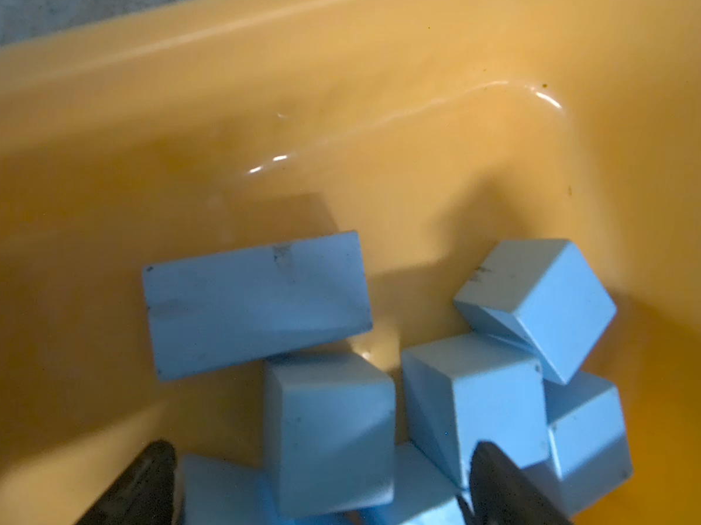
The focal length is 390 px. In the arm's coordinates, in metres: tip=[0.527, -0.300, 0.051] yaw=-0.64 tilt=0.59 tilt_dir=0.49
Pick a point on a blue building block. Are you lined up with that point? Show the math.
Blue building block: pixel (248, 304)
Where the gripper would land: (315, 444)
Offset right in the image ≈ -0.017 m
Offset up in the image ≈ 0.032 m
Image right, in the arm's axes = (cos(yaw), sin(yaw)) = (cos(-0.64), sin(-0.64)) = (0.802, -0.597)
Image up, in the arm's axes = (-sin(yaw), cos(yaw)) = (0.597, 0.802)
Move = offset right · image right + offset up · image up = -0.017 · (0.802, -0.597) + 0.032 · (0.597, 0.802) = (0.005, 0.036) m
Target = tip + move = (0.527, -0.300) + (0.005, 0.036) = (0.532, -0.264) m
Distance to move = √(0.005² + 0.036²) = 0.036 m
Lined up (within 0.02 m)? 0.036 ≥ 0.02, so no
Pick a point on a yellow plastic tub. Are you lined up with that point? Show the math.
Yellow plastic tub: pixel (556, 75)
Where the gripper would land: (315, 444)
Offset right in the image ≈ 0.102 m
Offset up in the image ≈ 0.111 m
Image right, in the arm's axes = (cos(yaw), sin(yaw)) = (cos(-0.64), sin(-0.64)) = (0.802, -0.597)
Image up, in the arm's axes = (-sin(yaw), cos(yaw)) = (0.597, 0.802)
Move = offset right · image right + offset up · image up = 0.102 · (0.802, -0.597) + 0.111 · (0.597, 0.802) = (0.148, 0.028) m
Target = tip + move = (0.527, -0.300) + (0.148, 0.028) = (0.675, -0.272) m
Distance to move = √(0.148² + 0.028²) = 0.151 m
Lined up (within 0.02 m)? 0.151 ≥ 0.02, so no
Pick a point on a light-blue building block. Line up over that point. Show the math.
Light-blue building block: pixel (470, 380)
Where the gripper would land: (315, 444)
Offset right in the image ≈ 0.045 m
Offset up in the image ≈ 0.012 m
Image right, in the arm's axes = (cos(yaw), sin(yaw)) = (cos(-0.64), sin(-0.64)) = (0.802, -0.597)
Image up, in the arm's axes = (-sin(yaw), cos(yaw)) = (0.597, 0.802)
Move = offset right · image right + offset up · image up = 0.045 · (0.802, -0.597) + 0.012 · (0.597, 0.802) = (0.043, -0.017) m
Target = tip + move = (0.527, -0.300) + (0.043, -0.017) = (0.570, -0.317) m
Distance to move = √(0.043² + (-0.017)²) = 0.046 m
Lined up before the move (within 0.02 m)? 0.046 ≥ 0.02, so no
